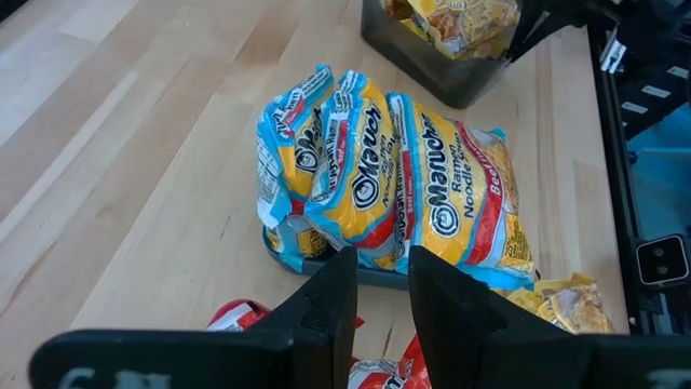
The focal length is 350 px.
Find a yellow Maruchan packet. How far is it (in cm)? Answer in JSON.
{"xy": [351, 203], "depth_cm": 19.4}
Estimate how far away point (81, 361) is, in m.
0.036
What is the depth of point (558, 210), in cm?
38.7
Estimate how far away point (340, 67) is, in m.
0.432
